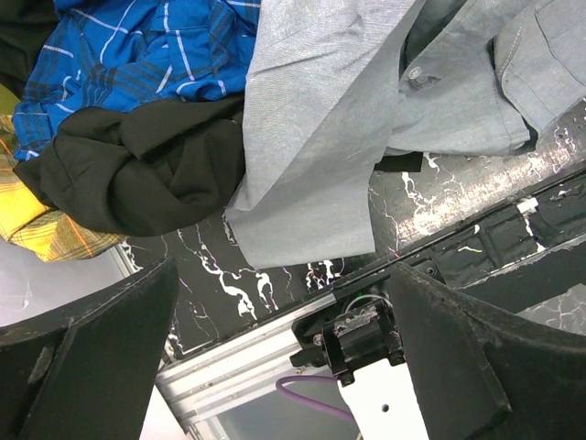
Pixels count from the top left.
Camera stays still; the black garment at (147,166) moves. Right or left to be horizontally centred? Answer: Right
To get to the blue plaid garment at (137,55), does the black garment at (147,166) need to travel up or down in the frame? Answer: Up
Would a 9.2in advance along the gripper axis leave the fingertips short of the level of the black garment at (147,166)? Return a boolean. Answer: False
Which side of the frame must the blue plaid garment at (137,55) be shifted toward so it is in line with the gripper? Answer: Right
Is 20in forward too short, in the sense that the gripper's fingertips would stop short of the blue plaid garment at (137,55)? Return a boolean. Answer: False
